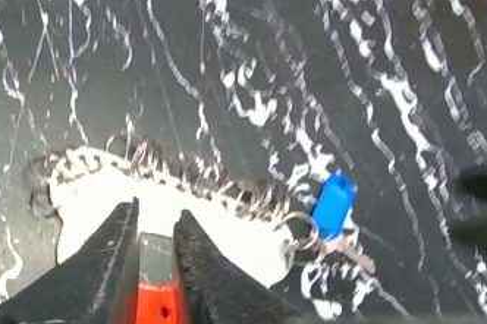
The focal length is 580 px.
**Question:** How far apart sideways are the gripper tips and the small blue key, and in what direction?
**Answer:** 114 mm to the right

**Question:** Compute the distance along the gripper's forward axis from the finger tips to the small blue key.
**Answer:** 130 mm

